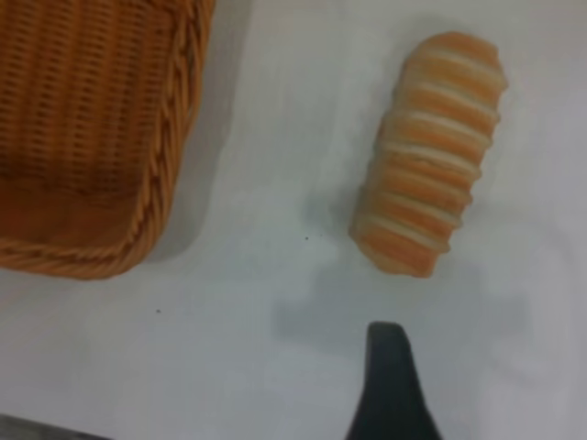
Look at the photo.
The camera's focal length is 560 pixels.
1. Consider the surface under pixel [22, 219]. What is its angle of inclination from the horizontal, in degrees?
71
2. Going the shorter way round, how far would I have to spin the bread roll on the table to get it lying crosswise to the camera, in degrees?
69
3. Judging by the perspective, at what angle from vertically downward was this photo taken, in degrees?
2
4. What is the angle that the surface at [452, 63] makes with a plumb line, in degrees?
85
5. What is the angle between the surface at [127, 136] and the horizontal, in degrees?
2
